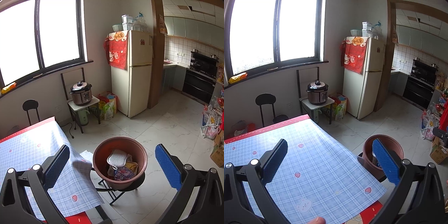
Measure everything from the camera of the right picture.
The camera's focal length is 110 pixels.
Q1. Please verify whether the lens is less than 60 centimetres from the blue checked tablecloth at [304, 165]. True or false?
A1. true

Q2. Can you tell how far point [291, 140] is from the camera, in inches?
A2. roughly 20.4 inches

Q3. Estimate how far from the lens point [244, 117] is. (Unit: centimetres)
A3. roughly 102.2 centimetres

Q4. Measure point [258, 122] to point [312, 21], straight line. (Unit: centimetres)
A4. roughly 174.1 centimetres

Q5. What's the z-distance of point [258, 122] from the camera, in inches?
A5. roughly 48.0 inches

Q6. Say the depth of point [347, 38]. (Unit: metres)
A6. roughly 1.391 metres

